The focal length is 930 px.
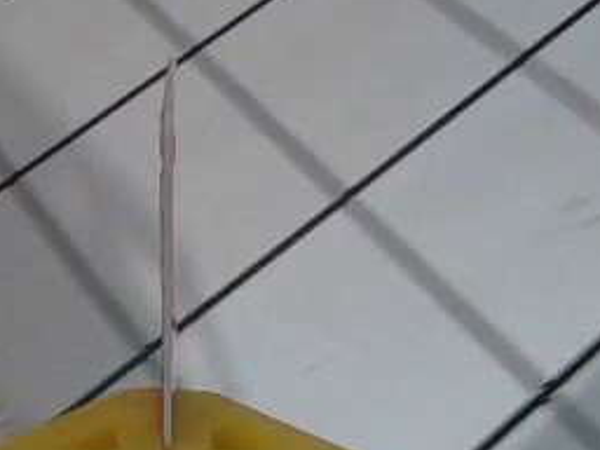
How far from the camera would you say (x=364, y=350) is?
353mm

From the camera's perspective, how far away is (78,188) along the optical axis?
0.386 m

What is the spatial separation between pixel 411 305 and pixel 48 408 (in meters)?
0.140

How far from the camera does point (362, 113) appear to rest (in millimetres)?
397

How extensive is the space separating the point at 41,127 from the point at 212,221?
92 millimetres

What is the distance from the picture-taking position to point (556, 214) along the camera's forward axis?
37.5 cm

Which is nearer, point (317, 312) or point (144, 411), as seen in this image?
point (144, 411)

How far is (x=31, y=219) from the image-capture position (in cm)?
38.0

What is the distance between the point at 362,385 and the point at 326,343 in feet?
0.063

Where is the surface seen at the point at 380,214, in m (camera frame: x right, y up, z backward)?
(0.031, 0.005, -0.377)

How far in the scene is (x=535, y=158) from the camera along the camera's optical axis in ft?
1.263

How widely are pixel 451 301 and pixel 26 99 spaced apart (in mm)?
201

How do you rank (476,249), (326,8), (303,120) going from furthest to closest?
(326,8)
(303,120)
(476,249)

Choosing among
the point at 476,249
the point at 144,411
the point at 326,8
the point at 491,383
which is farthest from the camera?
the point at 326,8

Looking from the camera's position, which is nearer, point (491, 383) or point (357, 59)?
point (491, 383)

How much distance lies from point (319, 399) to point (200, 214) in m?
0.087

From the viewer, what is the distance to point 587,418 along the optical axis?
34.1 centimetres

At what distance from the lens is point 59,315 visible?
36.2cm

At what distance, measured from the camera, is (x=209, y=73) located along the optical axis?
16.10 inches

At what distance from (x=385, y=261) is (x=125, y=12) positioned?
17.1 cm

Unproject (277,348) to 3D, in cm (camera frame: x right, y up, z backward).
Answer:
(-0.9, -4.5, -35.4)

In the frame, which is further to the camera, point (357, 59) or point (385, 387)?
point (357, 59)

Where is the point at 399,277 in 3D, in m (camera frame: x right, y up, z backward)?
(0.036, -0.019, -0.365)
